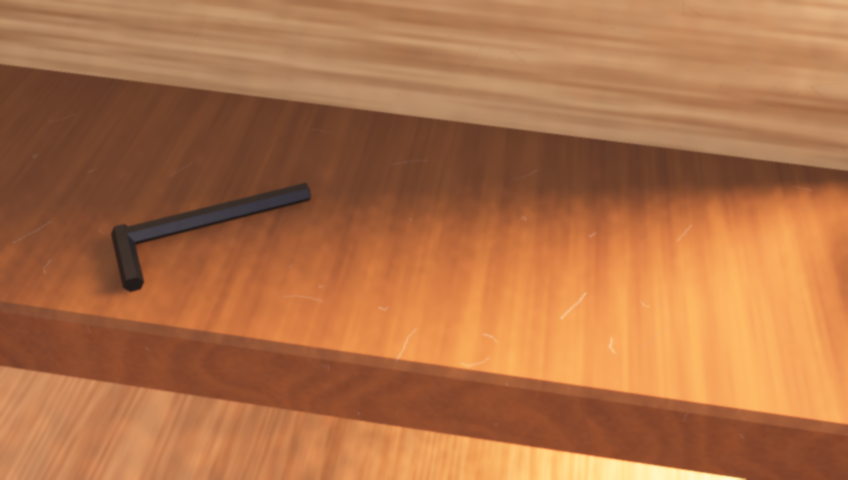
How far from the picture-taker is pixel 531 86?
10.52 inches

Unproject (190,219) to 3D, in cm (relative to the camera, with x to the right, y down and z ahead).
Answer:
(-6.7, -0.6, 23.8)

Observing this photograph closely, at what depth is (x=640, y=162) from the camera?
0.269m

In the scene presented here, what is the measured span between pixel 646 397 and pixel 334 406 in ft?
0.271

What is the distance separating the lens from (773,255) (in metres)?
0.240

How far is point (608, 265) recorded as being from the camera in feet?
0.774

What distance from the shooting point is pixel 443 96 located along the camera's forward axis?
0.905ft

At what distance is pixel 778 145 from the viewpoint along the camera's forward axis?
266mm

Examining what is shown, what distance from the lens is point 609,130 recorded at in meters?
0.274

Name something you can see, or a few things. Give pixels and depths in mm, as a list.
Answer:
- hex key [193,222]: 239 mm

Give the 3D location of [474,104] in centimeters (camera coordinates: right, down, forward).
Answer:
(1.7, -4.5, 27.6)

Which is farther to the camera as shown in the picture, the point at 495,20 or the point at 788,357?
the point at 495,20

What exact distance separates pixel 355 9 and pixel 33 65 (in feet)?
0.408

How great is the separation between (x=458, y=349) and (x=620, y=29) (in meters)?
0.109

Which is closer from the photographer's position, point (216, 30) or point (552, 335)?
point (552, 335)

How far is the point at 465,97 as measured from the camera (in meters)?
0.275

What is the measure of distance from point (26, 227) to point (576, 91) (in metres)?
0.171

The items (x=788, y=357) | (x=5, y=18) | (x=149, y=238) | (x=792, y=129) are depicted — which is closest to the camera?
(x=788, y=357)
